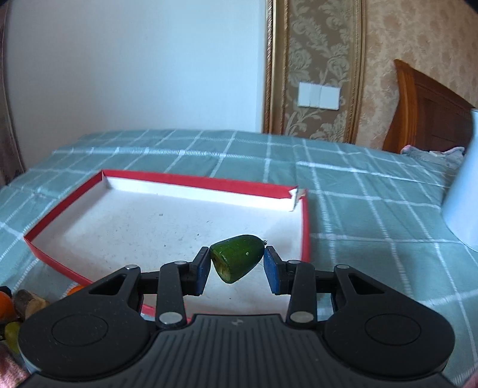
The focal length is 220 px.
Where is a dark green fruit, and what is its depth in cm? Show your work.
Location: (236, 255)
Endpoints: (233, 237), (246, 274)
Size in pixels = sqrt((246 - 233)^2 + (274 - 237)^2) = 39 px
Actual size: about 2.4 cm
Distance = focal length * actual size / size in pixels = 220 * 2.4 / 39 = 13.5 cm
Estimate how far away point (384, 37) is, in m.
0.633
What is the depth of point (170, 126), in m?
0.828
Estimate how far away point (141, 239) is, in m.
0.243
